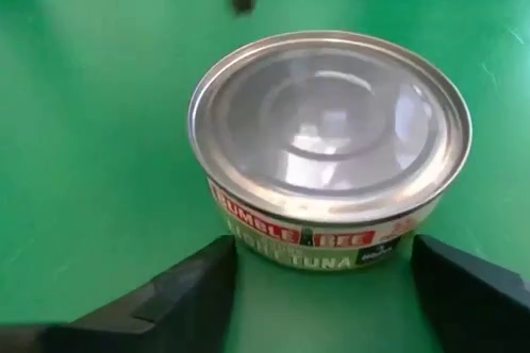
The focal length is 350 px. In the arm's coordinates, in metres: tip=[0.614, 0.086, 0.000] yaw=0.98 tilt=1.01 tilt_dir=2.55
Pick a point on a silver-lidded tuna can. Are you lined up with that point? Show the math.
Silver-lidded tuna can: at (329, 138)
Where the gripper would land if lowered vertically: (329, 249)
Offset right in the picture ≈ -0.001 m
Offset up in the picture ≈ 0.018 m
Picture right, in the arm's axes = (cos(yaw), sin(yaw)) = (cos(0.98), sin(0.98)) = (0.557, 0.830)
Picture up, in the arm's axes = (-sin(yaw), cos(yaw)) = (-0.830, 0.557)
Move = offset right * picture right + offset up * picture up = -0.001 * (0.557, 0.830) + 0.018 * (-0.830, 0.557) = (-0.015, 0.009) m
New position = tip + move = (0.614, 0.086) + (-0.015, 0.009) = (0.599, 0.095) m
Length of the move = sqrt((-0.015)^2 + 0.009^2) = 0.017 m
Lined up (within 0.02 m)? 0.017 < 0.02, so yes
